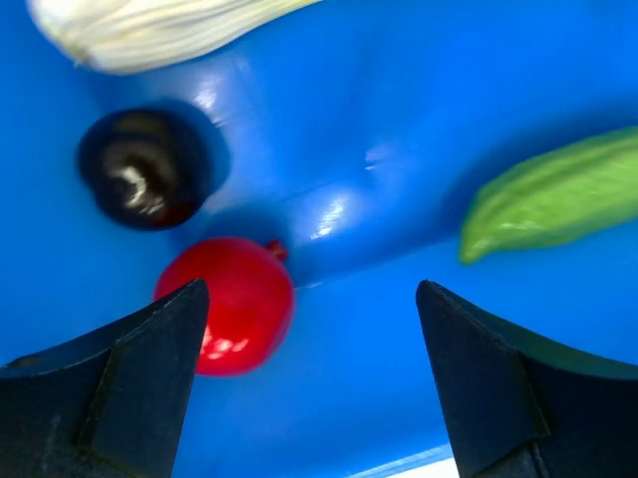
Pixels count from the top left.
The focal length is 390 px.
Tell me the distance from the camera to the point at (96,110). Approximately 21.6cm
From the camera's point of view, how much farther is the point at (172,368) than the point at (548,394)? Approximately 4.4cm
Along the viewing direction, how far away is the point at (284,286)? Approximately 20.9cm
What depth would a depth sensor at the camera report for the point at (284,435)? Approximately 18.5cm
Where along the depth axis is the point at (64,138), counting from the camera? Approximately 19.3cm
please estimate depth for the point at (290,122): Approximately 22.4cm
